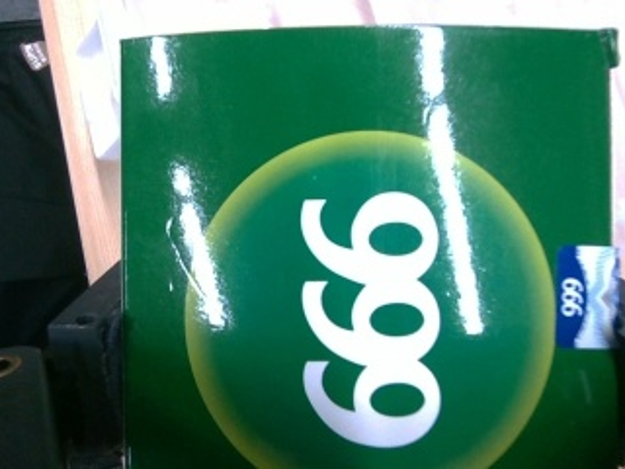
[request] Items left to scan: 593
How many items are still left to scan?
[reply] 593 items
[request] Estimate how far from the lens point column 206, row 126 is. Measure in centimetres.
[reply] 6.6 cm
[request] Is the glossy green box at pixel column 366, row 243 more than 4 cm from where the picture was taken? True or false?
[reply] true
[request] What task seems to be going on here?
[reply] Gripping or picking up a box
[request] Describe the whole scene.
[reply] A glossy green package fills most of the view, with big white sideways numerals inside a circle with a yellow-green rim. A small blue and white label sits at its right edge, and bright light reflects off the surface. Dark gripper parts show at the lower left, with a pale, washed-out background behind.
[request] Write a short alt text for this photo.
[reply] A shiny green box printed with large white digits inside a yellow-edged circle, seen up close.
